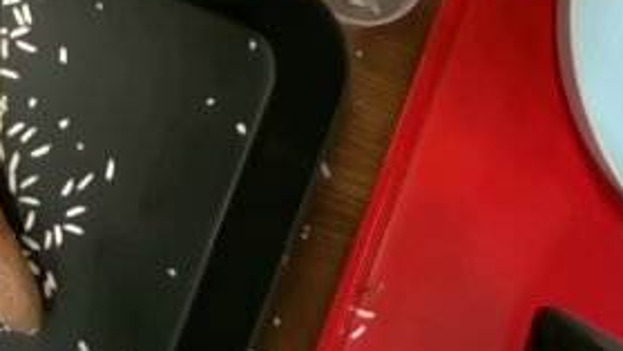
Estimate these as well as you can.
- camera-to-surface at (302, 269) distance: 25.7 cm
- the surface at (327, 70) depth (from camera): 21.4 cm
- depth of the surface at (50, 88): 22.0 cm
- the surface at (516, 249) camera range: 27.8 cm
